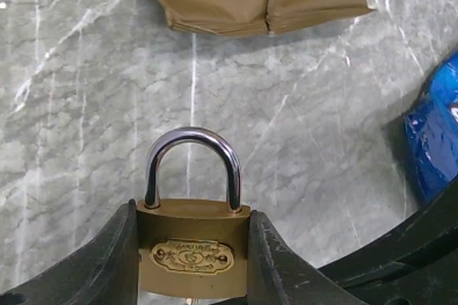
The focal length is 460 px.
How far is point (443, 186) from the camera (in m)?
0.401
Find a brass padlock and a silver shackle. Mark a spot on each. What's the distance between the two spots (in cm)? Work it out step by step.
Brass padlock: pixel (193, 241), depth ~ 14.2 cm
Silver shackle: pixel (182, 135), depth ~ 13.5 cm
Difference in the image plane ~ 3.3 cm
Depth difference = 14.2 - 13.5 = 0.7 cm
Total distance = sqrt(difference in the image plane**2 + depth difference**2) = sqrt(3.3**2 + 0.7**2) = 3.4 cm
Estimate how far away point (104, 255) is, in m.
0.101
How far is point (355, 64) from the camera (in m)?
0.409
